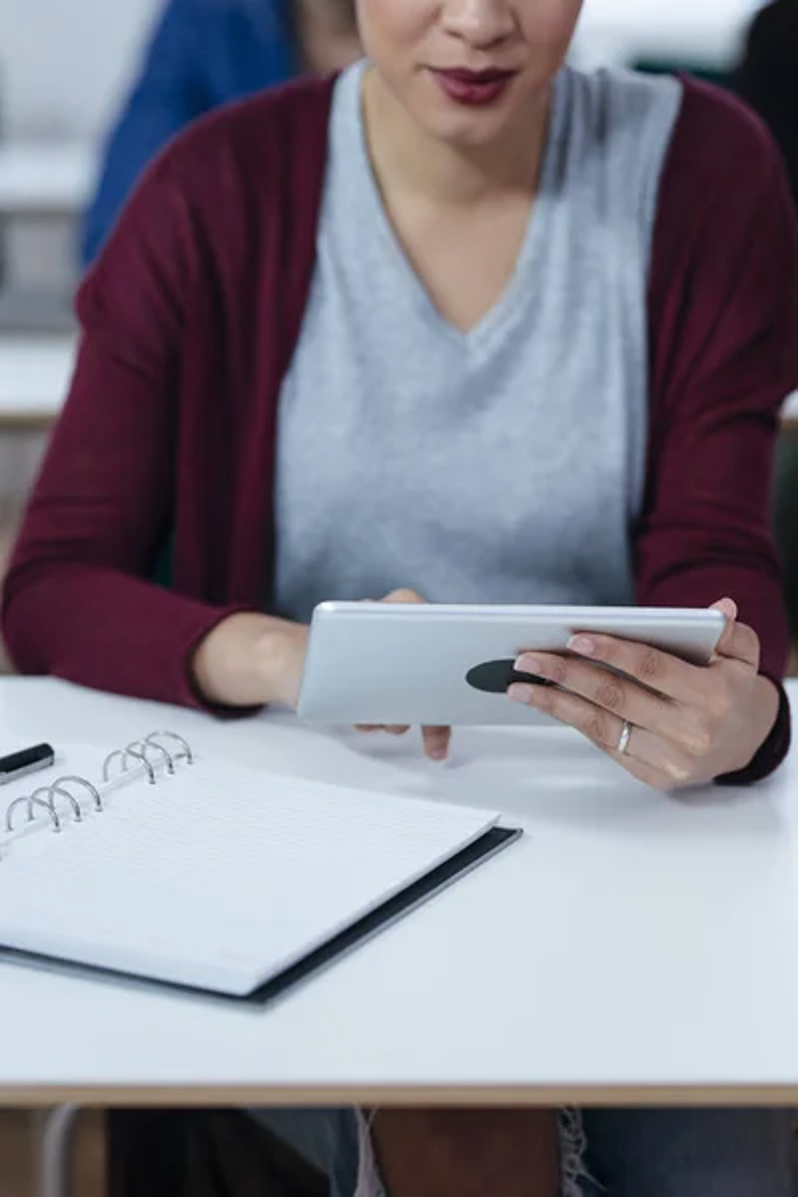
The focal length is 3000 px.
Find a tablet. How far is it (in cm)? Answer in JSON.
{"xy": [461, 655], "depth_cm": 160.7}
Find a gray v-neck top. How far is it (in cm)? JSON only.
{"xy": [487, 396], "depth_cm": 198.7}
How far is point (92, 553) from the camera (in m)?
1.937
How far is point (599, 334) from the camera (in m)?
1.992
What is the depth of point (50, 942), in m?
1.439
